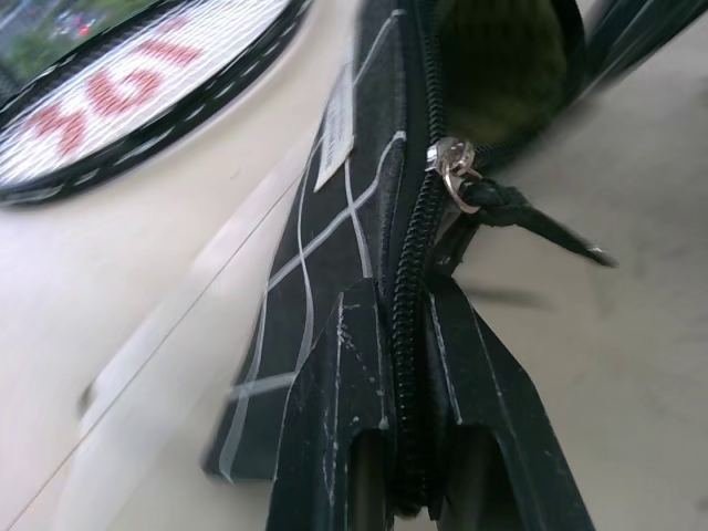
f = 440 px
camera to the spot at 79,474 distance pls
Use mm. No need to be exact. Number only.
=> 160
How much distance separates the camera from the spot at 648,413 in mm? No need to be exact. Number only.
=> 111
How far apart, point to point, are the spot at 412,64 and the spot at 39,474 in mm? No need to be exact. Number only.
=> 195
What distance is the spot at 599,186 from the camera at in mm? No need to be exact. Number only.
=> 162
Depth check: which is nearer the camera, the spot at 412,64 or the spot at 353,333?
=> spot at 353,333
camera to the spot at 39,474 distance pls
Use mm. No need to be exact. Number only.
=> 165
